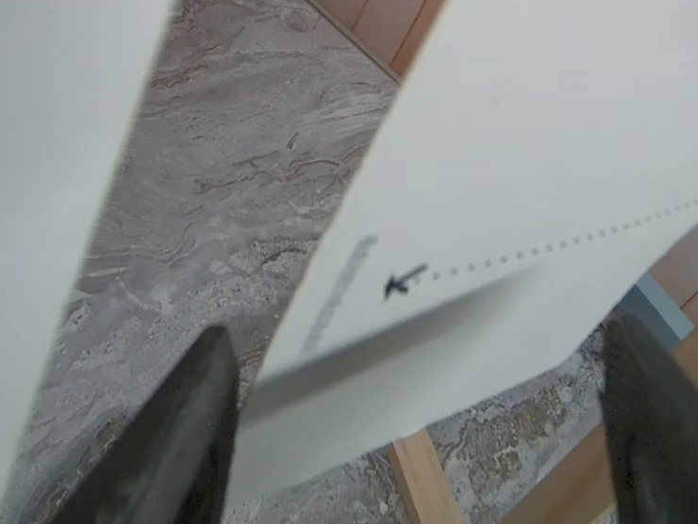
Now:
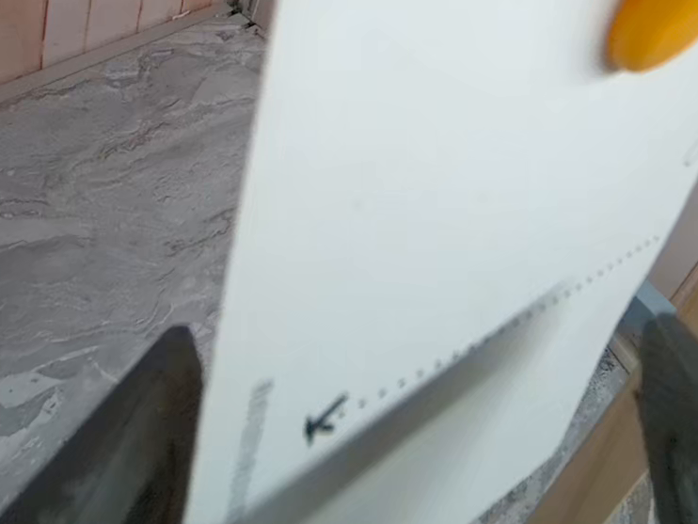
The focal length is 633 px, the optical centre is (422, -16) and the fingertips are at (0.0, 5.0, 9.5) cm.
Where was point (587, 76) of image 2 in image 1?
out of view
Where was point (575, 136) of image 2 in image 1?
[686, 87]
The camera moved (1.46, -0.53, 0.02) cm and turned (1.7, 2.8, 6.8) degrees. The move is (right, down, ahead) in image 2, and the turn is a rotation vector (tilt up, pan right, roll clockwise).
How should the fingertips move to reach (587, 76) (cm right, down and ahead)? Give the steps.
Match in image 1: out of view, so can't triangulate
Depth by eye: about 8.4 cm
Right of the camera = (x - centre x) * depth / focal length = (587 - 422) * 8.4 / 633 = 2.2 cm
Down from the camera = (y - centre y) * depth / focal length = (76 - (-16)) * 8.4 / 633 = 1.2 cm
Offset = (right, down, depth) - fingertips = (2.2, 1.2, 8.4) - (0.0, 5.0, 9.5) = (2.2, -3.8, -1.1) cm
If I closed now, would that point be between the fingertips? no
